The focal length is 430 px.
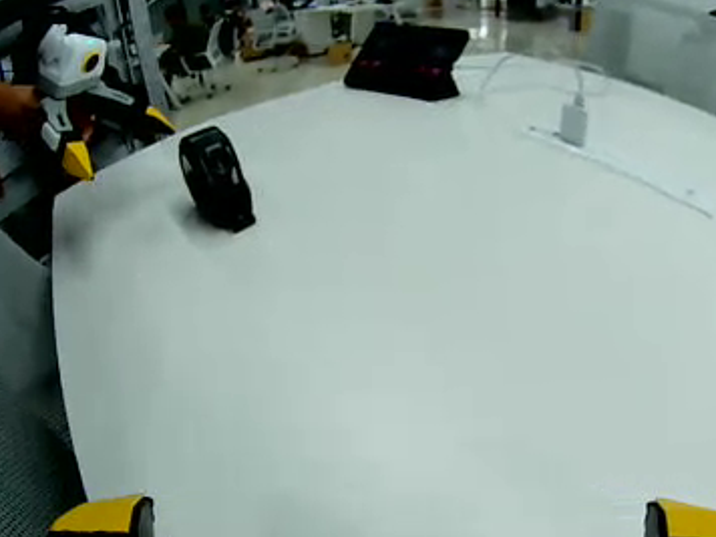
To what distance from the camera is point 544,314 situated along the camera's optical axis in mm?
252

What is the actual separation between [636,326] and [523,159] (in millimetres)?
255

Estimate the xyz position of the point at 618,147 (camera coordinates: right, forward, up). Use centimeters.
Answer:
(32.6, 45.4, 16.0)

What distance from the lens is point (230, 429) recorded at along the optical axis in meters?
0.217

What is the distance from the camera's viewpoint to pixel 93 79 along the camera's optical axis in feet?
1.258

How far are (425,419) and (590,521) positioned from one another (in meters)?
0.099

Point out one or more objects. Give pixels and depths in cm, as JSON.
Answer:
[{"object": "tape measure", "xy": [214, 177], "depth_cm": 37.4}]

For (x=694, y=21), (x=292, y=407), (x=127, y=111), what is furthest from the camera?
(x=694, y=21)

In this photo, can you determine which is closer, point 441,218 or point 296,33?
point 441,218

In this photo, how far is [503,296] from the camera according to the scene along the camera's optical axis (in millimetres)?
271

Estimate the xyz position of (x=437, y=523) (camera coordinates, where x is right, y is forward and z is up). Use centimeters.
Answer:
(3.3, 16.1, -11.3)

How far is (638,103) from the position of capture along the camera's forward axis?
60.9cm

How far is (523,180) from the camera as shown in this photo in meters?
0.395

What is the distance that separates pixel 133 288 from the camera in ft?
1.122

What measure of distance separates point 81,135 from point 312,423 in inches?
15.37

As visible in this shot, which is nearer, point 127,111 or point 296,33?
point 127,111

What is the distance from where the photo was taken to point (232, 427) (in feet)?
0.718

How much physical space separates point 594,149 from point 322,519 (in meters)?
0.487
